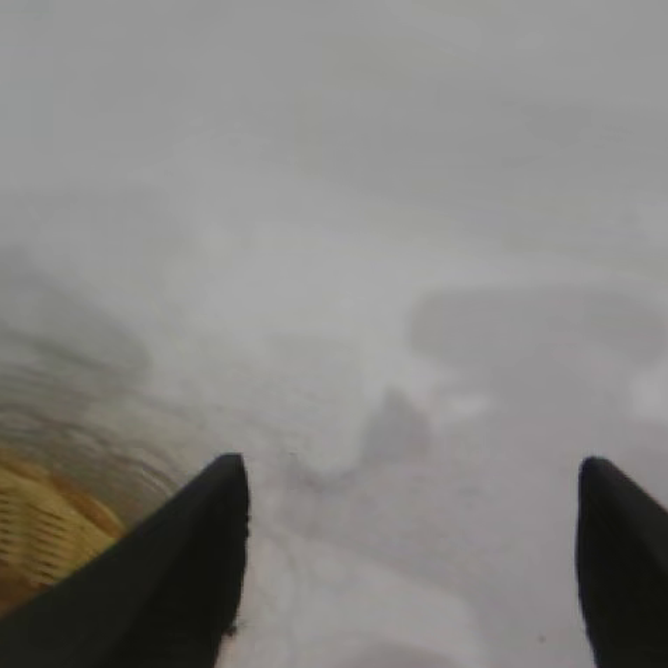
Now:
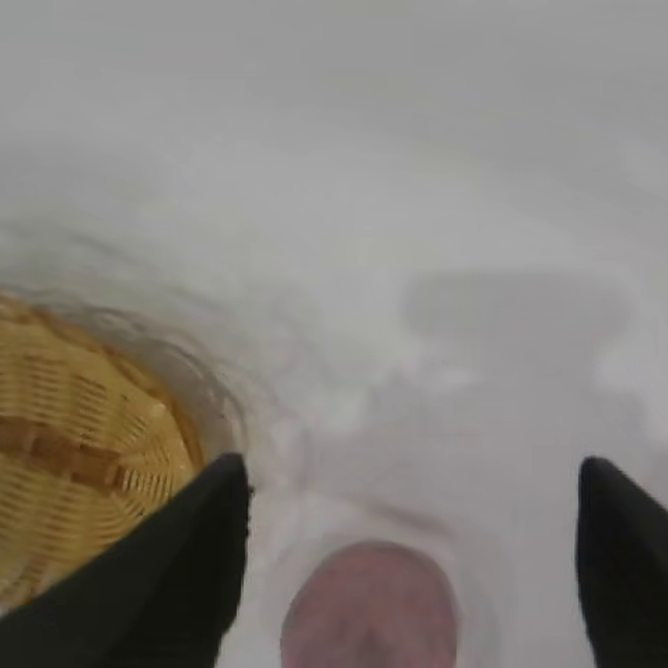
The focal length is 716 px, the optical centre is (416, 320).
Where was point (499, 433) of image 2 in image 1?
[510, 546]
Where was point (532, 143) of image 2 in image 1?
[525, 212]
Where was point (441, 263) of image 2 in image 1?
[433, 352]
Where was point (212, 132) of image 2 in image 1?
[175, 221]
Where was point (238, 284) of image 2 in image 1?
[210, 388]
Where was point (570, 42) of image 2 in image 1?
[560, 99]
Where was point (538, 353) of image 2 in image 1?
[548, 450]
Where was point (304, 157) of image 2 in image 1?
[276, 242]
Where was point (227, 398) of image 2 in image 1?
hidden
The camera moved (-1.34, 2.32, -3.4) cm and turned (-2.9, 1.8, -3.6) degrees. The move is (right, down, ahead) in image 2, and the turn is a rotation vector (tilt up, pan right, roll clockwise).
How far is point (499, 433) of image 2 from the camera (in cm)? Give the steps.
In image 1: (510, 546)
Lens distortion: small
Corrected for the turn = (510, 546) rotated by (2.9, -1.8, 3.6) degrees = (473, 511)
Shift in y = 511 − 433 = 78 px
Pixels from centre = 511 − 320 = 191 px
Depth = (focal length × move down − pixels from centre × move ahead) / shift = (716 × 2.32 − 191 × (-3.4)) / 78 = (1661.12 − (-649.4)) / 78 = 2310.52 / 78 = 29.6 cm
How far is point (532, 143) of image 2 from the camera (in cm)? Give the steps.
In image 1: (525, 212)
Lens distortion: small
Corrected for the turn = (525, 212) rotated by (2.9, -1.8, 3.6) degrees = (511, 182)
Shift in y = 182 − 143 = 39 px
Pixels from centre = 182 − 320 = -138 px
Depth = (focal length × move down − pixels from centre × move ahead) / shift = (716 × 2.32 − (-138) × (-3.4)) / 39 = (1661.12 − 469.2) / 39 = 1191.92 / 39 = 30.6 cm
